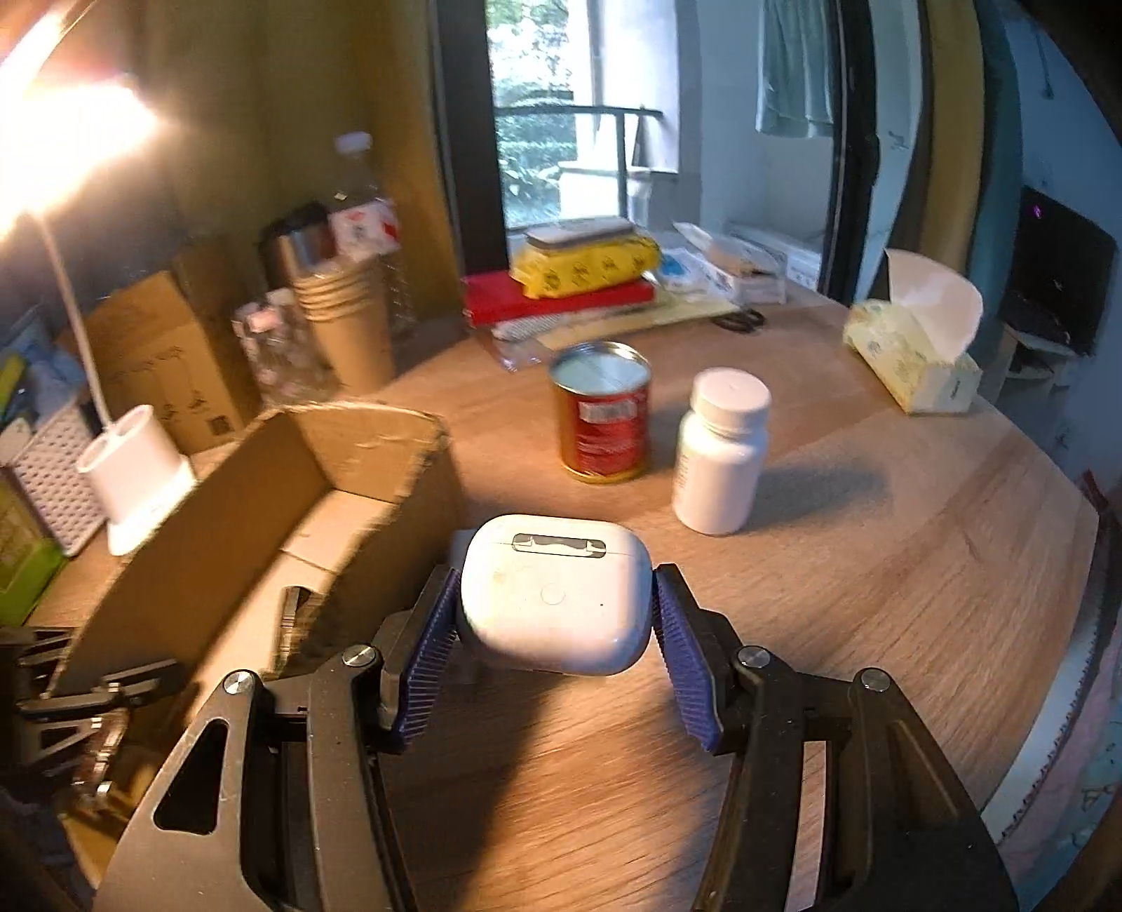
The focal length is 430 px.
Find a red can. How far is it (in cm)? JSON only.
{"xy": [604, 414], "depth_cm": 21.7}
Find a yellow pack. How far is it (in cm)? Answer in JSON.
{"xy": [583, 271], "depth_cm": 37.0}
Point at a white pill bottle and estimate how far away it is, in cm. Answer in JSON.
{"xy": [723, 450], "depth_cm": 17.8}
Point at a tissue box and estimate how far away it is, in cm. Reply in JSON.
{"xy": [912, 358], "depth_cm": 25.1}
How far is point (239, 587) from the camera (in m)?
0.189
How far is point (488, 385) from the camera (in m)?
0.341
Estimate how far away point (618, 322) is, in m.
0.394
